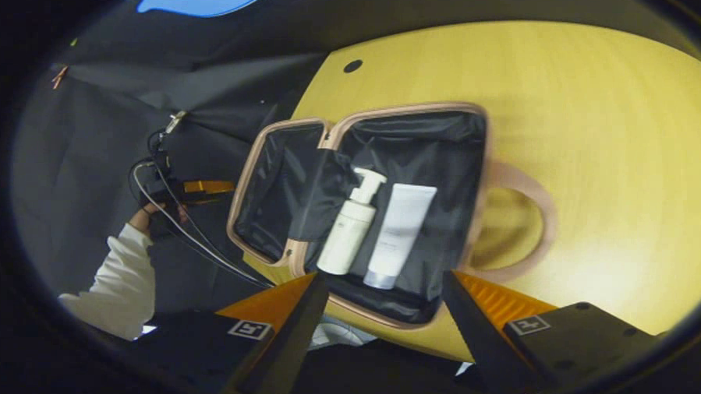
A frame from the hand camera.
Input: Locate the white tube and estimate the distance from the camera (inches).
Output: x=400, y=235, 11 in
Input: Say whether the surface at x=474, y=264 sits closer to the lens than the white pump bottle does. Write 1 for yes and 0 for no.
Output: 1
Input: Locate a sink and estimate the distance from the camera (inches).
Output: This photo doesn't show any sink.
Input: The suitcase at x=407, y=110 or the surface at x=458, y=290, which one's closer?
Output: the surface at x=458, y=290
